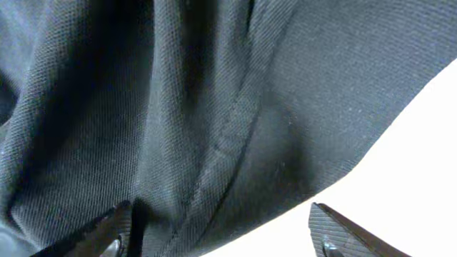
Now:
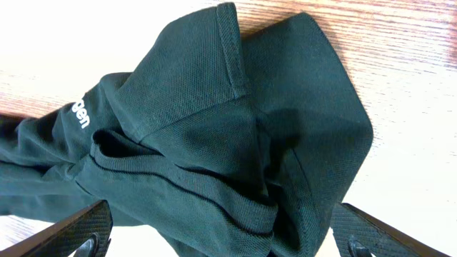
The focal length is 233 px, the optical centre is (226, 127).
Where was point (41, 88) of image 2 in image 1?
out of view
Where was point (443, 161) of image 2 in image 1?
out of view
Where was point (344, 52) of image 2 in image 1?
out of view
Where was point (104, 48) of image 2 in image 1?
out of view
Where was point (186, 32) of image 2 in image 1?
out of view
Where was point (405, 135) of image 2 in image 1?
out of view
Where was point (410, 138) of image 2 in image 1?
out of view
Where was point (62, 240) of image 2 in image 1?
on the gripper
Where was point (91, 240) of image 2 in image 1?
on the gripper
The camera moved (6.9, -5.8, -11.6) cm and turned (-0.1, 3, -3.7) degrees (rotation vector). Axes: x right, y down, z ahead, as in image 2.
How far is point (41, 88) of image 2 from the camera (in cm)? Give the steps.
Match in image 1: out of view, so can't triangulate
Depth by eye ≈ 22.9 cm
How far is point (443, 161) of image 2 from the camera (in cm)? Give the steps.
Match in image 1: out of view, so can't triangulate
Depth by eye ≈ 15.3 cm
